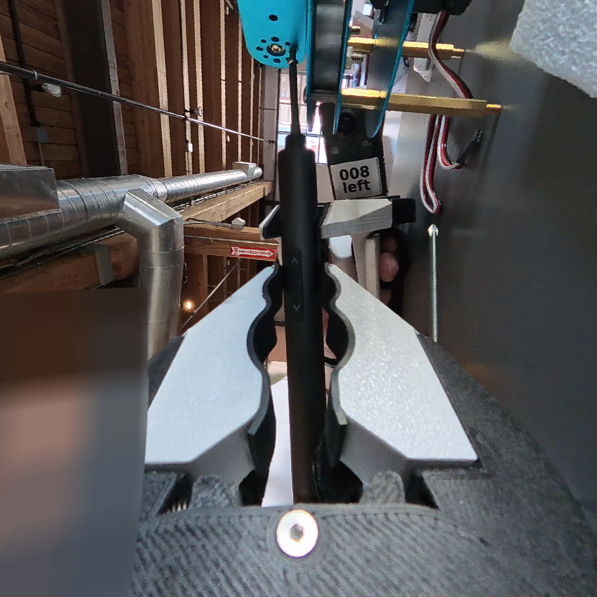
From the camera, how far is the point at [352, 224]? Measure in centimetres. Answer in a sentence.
Along the camera's viewing axis, the point at [352, 224] is 16.1 centimetres out.
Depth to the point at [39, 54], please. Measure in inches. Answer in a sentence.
The distance between the lens and the point at [39, 54] is 101.4 inches.
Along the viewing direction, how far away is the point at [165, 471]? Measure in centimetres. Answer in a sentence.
The point at [165, 471] appears at a camera distance of 6.3 centimetres.
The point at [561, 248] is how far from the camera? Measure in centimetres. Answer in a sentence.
The point at [561, 248] has a depth from the camera of 9.2 centimetres.
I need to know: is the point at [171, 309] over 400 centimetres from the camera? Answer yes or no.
no
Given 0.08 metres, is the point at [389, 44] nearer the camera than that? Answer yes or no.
no
